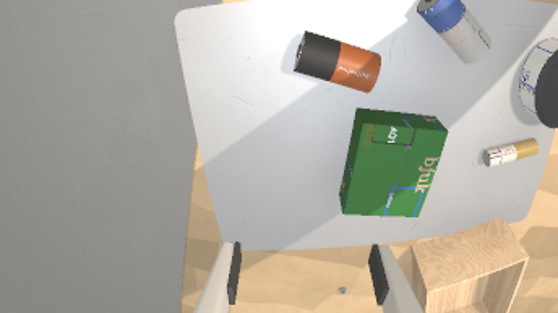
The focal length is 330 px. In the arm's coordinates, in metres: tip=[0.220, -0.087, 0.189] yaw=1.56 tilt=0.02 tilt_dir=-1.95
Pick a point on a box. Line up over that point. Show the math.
Box: pixel (390, 162)
Spot straight below the gripper: (301, 96)
Gap right in the image ≈ 0.077 m
Gap up in the image ≈ -0.044 m
Image right, in the arm's axes = (cos(yaw), sin(yaw)) = (cos(1.56), sin(1.56)) = (0.011, 1.000)
Image up, in the arm's axes = (-sin(yaw), cos(yaw)) = (-1.000, 0.011)
Move = gap right × image right + gap up × image up = 0.077 × (0.011, 1.000) + (-0.044) × (-1.000, 0.011) = (0.045, 0.077) m
Goal = tip + move = (0.220, -0.087) + (0.045, 0.077) = (0.265, -0.010) m
Length of the move = √(0.045² + 0.077²) = 0.089 m
Lined up to begin with (within 0.02 m)? 0.089 ≥ 0.02, so no
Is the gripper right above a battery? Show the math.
Battery: pixel (338, 62)
Spot straight below the gripper: (301, 96)
Gap right in the image ≈ 0.026 m
Gap up in the image ≈ 0.039 m
Image right, in the arm's axes = (cos(yaw), sin(yaw)) = (cos(1.56), sin(1.56)) = (0.011, 1.000)
Image up, in the arm's axes = (-sin(yaw), cos(yaw)) = (-1.000, 0.011)
Move = gap right × image right + gap up × image up = 0.026 × (0.011, 1.000) + 0.039 × (-1.000, 0.011) = (-0.039, 0.026) m
Goal = tip + move = (0.220, -0.087) + (-0.039, 0.026) = (0.181, -0.061) m
Length of the move = √((-0.039)² + 0.026²) = 0.047 m
Lined up (within 0.02 m)? 0.047 ≥ 0.02, so no
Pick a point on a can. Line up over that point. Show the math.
Can: pixel (555, 83)
Spot straight below the gripper: (301, 96)
Gap right in the image ≈ 0.234 m
Gap up in the image ≈ 0.040 m
Image right, in the arm's axes = (cos(yaw), sin(yaw)) = (cos(1.56), sin(1.56)) = (0.011, 1.000)
Image up, in the arm's axes = (-sin(yaw), cos(yaw)) = (-1.000, 0.011)
Move = gap right × image right + gap up × image up = 0.234 × (0.011, 1.000) + 0.040 × (-1.000, 0.011) = (-0.037, 0.234) m
Goal = tip + move = (0.220, -0.087) + (-0.037, 0.234) = (0.183, 0.147) m
Length of the move = √((-0.037)² + 0.234²) = 0.237 m
Lined up to begin with (within 0.02 m)? 0.237 ≥ 0.02, so no
